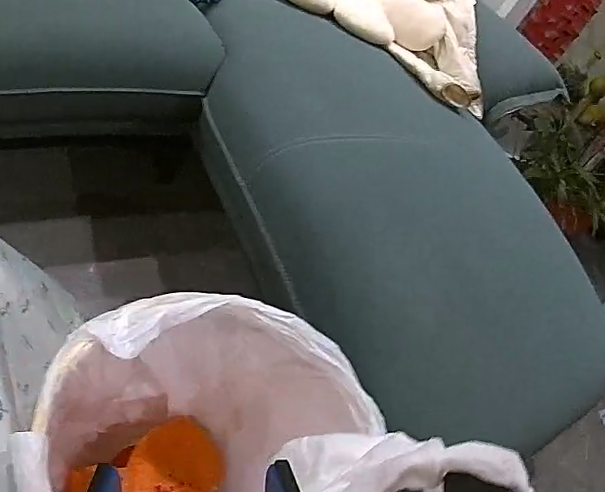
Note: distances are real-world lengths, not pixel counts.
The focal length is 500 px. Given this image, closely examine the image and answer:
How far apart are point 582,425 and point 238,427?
4.843ft

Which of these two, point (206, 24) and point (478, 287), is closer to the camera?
point (478, 287)

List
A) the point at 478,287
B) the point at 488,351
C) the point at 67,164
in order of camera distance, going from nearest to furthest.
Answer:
1. the point at 488,351
2. the point at 478,287
3. the point at 67,164

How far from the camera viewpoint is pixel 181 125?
894 millimetres

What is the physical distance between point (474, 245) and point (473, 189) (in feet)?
0.480

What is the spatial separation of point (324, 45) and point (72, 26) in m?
0.481

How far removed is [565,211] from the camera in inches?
61.80

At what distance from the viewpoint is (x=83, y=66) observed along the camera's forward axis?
684mm

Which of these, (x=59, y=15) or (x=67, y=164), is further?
(x=67, y=164)

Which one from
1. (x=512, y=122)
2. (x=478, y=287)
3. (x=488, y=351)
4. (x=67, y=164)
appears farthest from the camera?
(x=512, y=122)

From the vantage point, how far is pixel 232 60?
82.9 cm

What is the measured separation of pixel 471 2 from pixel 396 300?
100.1cm

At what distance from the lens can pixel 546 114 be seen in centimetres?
157.0

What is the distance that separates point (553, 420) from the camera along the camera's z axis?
0.680m

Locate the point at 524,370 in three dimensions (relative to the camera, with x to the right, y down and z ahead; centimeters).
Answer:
(33.2, 16.3, 67.0)

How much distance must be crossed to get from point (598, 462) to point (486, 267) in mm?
1179

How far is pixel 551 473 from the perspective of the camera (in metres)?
1.202

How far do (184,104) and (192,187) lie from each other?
1.060 ft

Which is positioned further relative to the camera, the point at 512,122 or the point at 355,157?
the point at 512,122

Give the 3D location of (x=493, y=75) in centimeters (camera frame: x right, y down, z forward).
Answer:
(52.7, -47.2, 123.4)

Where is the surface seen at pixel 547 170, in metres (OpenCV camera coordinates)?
(0.845, -0.289, 1.561)

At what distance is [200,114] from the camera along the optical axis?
860mm

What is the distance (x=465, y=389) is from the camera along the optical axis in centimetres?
58.6
